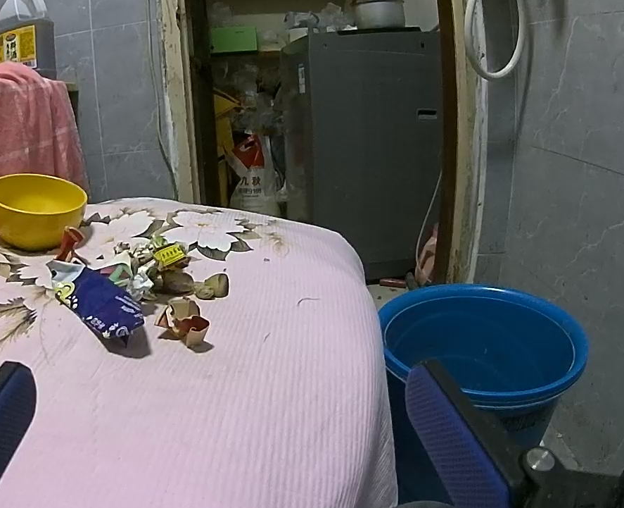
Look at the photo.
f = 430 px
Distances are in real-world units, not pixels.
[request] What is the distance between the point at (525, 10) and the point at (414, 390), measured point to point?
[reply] 1015 millimeters
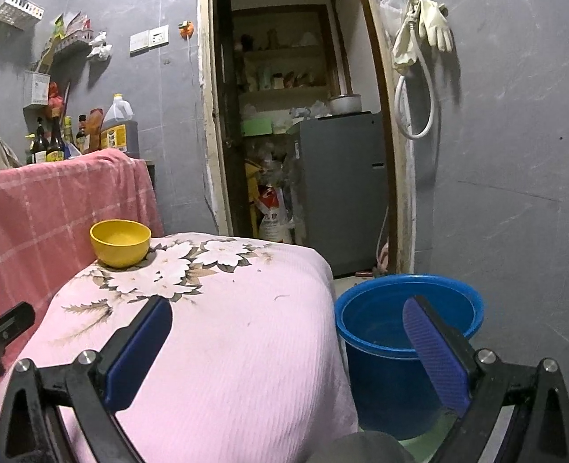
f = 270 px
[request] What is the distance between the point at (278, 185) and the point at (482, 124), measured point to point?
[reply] 1477 millimeters
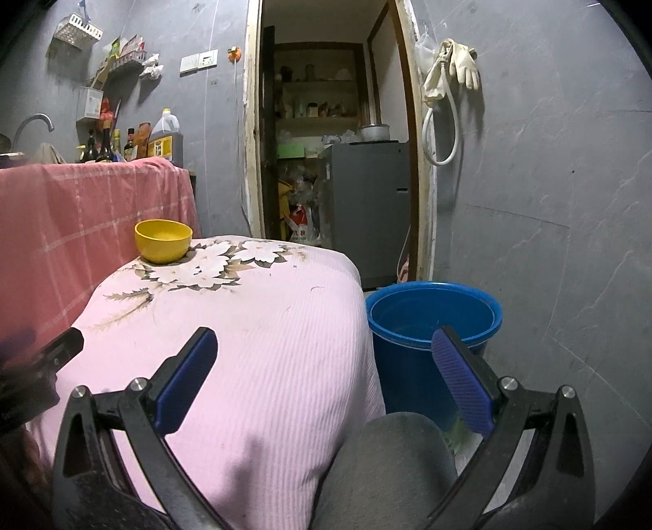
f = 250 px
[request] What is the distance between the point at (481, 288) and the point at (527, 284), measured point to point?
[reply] 244 millimeters
